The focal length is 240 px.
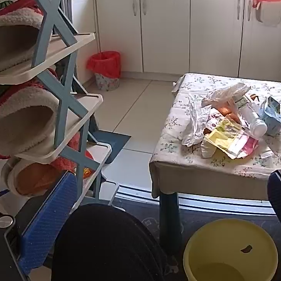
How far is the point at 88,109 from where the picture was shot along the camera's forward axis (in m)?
0.561

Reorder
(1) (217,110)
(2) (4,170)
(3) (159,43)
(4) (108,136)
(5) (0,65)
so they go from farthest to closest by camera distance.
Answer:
(3) (159,43), (4) (108,136), (1) (217,110), (2) (4,170), (5) (0,65)

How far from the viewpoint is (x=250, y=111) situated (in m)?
0.565

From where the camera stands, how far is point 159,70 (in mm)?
1805

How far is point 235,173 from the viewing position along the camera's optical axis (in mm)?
461

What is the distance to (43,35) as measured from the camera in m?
0.344

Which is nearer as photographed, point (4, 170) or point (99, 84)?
point (4, 170)

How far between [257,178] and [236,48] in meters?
1.341

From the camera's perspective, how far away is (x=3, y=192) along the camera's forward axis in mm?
622

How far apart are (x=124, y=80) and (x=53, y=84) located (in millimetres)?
1580

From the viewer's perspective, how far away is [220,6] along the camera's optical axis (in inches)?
53.22

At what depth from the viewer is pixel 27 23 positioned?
1.121 feet

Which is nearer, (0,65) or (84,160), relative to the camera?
(0,65)

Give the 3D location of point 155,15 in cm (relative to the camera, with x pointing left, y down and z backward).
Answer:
(-9.1, -89.8, -155.1)

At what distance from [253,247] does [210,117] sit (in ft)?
1.285

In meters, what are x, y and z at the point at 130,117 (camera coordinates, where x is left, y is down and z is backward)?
(0.060, -0.146, -1.493)

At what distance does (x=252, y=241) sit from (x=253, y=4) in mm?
1408

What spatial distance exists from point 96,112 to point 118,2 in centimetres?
85.2

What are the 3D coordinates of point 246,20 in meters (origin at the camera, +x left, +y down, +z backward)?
(-0.707, -0.806, -1.340)

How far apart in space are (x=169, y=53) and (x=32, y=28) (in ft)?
4.743

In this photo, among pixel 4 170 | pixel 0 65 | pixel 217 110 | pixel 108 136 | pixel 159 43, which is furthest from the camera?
pixel 159 43

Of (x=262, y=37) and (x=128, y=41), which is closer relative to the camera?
(x=262, y=37)

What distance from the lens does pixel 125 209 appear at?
94.1 cm
